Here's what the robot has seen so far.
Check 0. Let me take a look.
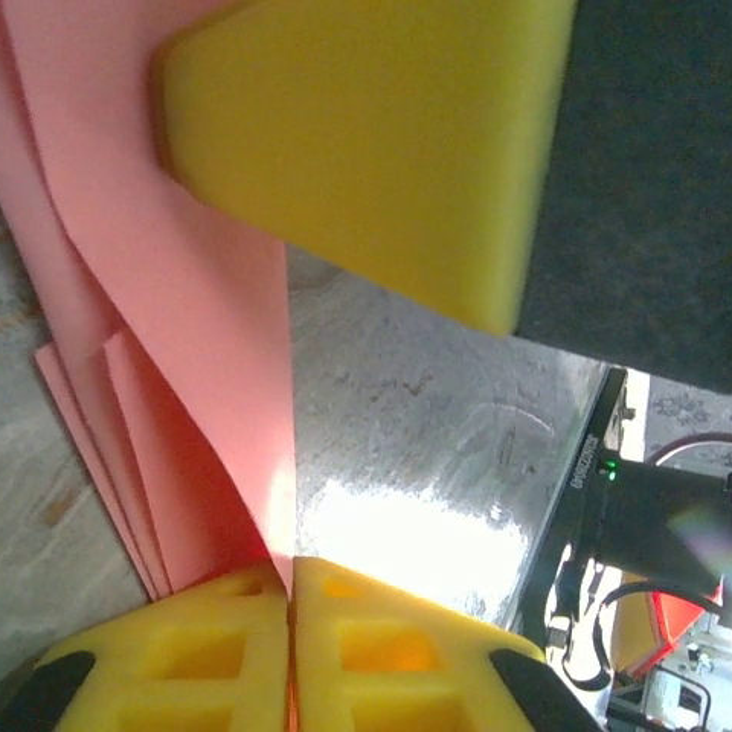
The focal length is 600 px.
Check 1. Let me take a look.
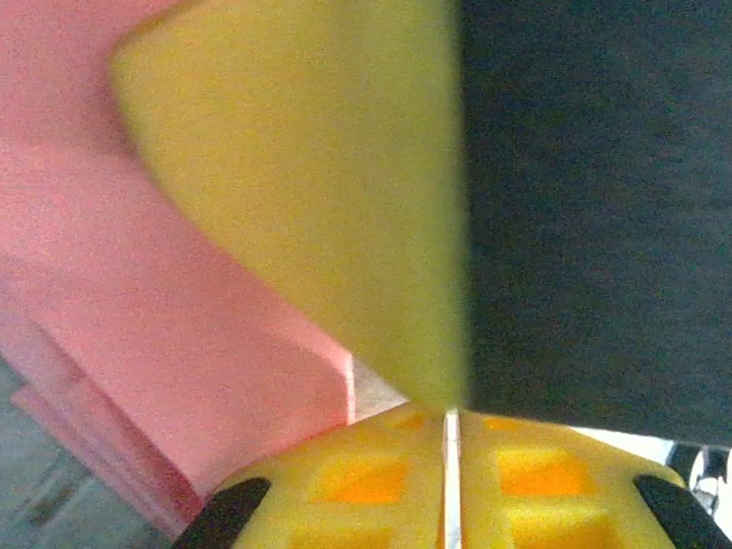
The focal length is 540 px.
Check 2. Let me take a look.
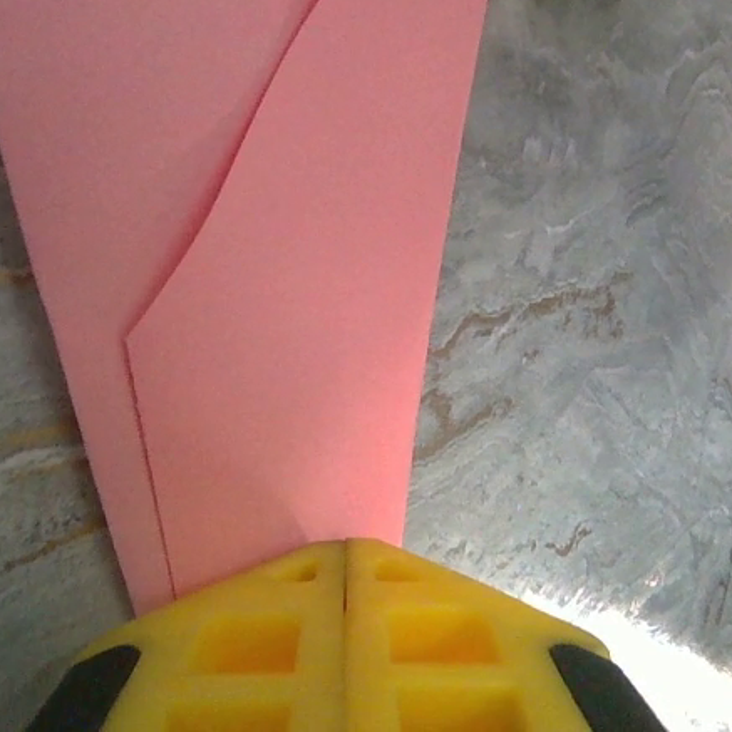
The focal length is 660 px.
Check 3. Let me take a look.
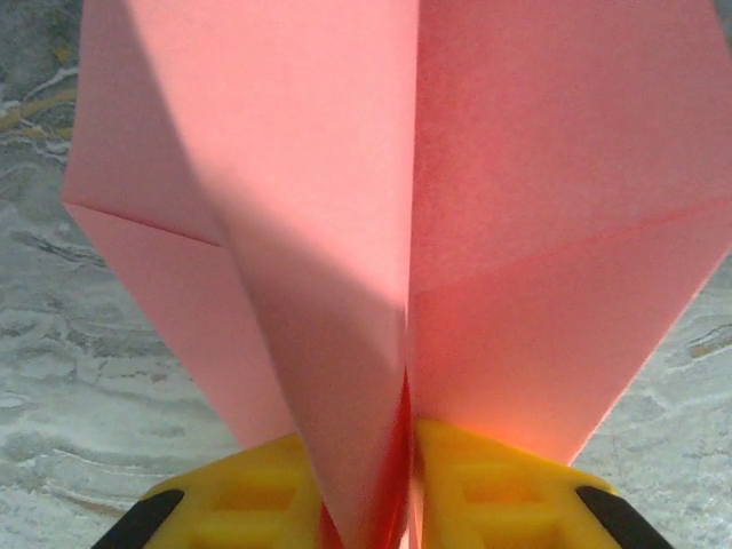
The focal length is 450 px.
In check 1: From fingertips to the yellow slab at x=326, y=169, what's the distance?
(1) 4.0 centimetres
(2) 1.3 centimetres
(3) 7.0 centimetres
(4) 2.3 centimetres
3

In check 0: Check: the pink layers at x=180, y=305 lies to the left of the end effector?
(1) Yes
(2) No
1

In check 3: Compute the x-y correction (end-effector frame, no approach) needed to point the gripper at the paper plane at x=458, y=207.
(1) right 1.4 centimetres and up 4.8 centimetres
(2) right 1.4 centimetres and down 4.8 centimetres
1

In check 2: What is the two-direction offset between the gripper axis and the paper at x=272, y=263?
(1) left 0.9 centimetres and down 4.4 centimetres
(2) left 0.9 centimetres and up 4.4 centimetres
2

